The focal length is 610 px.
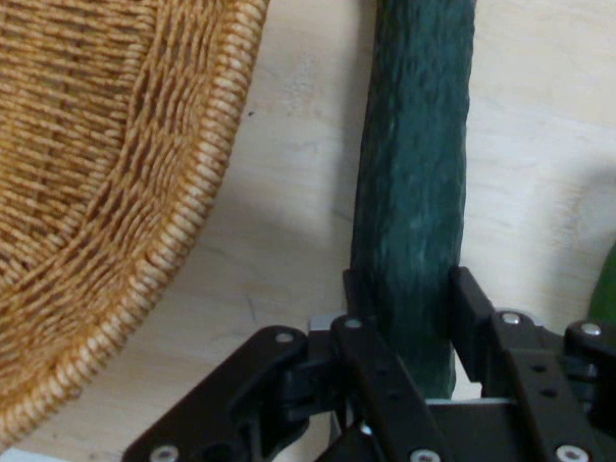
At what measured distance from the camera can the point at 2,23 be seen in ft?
0.727

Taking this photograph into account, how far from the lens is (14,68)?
22.3cm

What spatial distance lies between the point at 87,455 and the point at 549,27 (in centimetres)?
23.5

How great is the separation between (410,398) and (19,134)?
17.5 centimetres

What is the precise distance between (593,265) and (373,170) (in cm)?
10.0

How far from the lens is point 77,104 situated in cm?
22.2

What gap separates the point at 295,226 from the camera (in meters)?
0.231

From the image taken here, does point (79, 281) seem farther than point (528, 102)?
No

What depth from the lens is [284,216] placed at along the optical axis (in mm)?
231

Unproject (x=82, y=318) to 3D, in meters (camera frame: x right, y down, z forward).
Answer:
(-0.073, 0.028, 0.201)

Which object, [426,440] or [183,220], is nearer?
[426,440]

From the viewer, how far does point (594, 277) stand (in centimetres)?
23.4

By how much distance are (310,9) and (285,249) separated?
0.299ft

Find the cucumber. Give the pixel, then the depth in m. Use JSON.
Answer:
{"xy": [416, 183], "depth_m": 0.189}

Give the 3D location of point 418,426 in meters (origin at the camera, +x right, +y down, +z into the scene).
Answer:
(0.018, 0.032, 0.101)

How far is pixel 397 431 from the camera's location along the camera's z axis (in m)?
0.100

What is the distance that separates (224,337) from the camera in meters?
0.229

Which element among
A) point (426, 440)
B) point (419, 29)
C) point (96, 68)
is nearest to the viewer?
point (426, 440)
